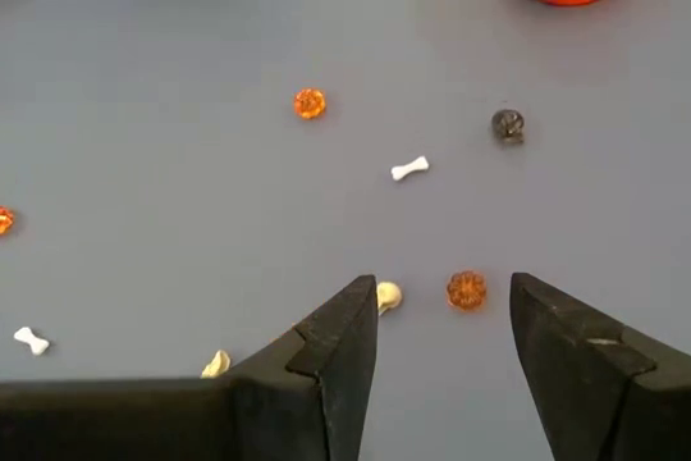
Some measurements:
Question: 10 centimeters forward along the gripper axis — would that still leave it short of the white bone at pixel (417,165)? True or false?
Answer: true

